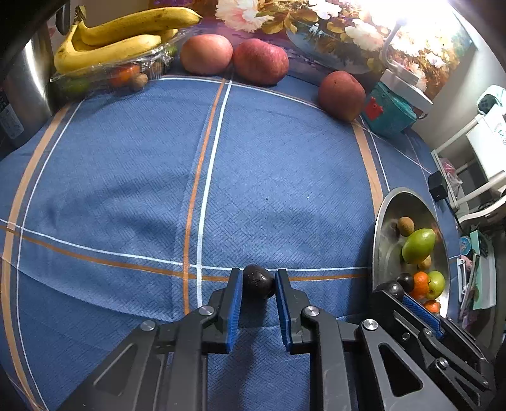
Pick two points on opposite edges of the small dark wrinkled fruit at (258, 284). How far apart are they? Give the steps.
Physical size: about 2.2 cm
Edge pixels: (258, 265), (258, 298)
Apparent size = 298 - 265 = 33 px
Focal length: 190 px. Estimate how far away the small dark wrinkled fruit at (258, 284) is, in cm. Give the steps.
Depth = focal length * physical size / apparent size = 190 * 2.2 / 33 = 12.7 cm
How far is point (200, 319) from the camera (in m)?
0.074
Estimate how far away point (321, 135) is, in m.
0.218
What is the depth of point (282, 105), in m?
0.217
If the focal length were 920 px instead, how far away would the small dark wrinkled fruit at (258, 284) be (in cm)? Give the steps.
Depth = focal length * physical size / apparent size = 920 * 2.2 / 33 = 61.3 cm
